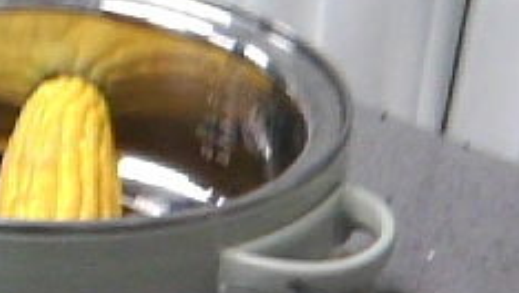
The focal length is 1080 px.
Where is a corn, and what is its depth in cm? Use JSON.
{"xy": [63, 160], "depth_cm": 44.1}
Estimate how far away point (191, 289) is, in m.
0.348
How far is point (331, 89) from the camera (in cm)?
46.3
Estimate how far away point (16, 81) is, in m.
0.526
